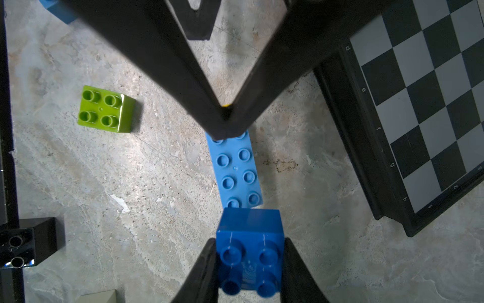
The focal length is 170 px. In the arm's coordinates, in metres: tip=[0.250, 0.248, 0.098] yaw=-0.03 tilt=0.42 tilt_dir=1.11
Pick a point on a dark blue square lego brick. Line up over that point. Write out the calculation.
Dark blue square lego brick: at (249, 230)
Where the gripper would land: (247, 246)
Gap right in the picture ≈ -0.003 m
Gap up in the picture ≈ 0.018 m
Picture right, in the arm's axes = (cos(yaw), sin(yaw)) = (cos(-0.03), sin(-0.03)) = (1.000, -0.030)
Picture up, in the arm's axes = (-sin(yaw), cos(yaw)) = (0.030, 1.000)
Move = gap right × picture right + gap up × picture up = -0.003 × (1.000, -0.030) + 0.018 × (0.030, 1.000) = (-0.002, 0.018) m
New position = tip + move = (0.250, 0.248) + (-0.002, 0.018) = (0.248, 0.266) m
Distance to move = √((-0.002)² + 0.018²) = 0.018 m
Lined up before the move (within 0.02 m)? 0.018 < 0.02, so yes
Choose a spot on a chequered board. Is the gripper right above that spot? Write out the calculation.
Chequered board: at (419, 47)
Where the gripper would land: (247, 246)
Gap right in the picture ≈ 0.185 m
Gap up in the picture ≈ 0.143 m
Picture right, in the arm's axes = (cos(yaw), sin(yaw)) = (cos(-0.03), sin(-0.03)) = (1.000, -0.030)
Picture up, in the arm's axes = (-sin(yaw), cos(yaw)) = (0.030, 1.000)
Move = gap right × picture right + gap up × picture up = 0.185 × (1.000, -0.030) + 0.143 × (0.030, 1.000) = (0.189, 0.137) m
New position = tip + move = (0.250, 0.248) + (0.189, 0.137) = (0.439, 0.385) m
Distance to move = √(0.189² + 0.137²) = 0.233 m
Lined up (within 0.02 m)? 0.233 ≥ 0.02, so no
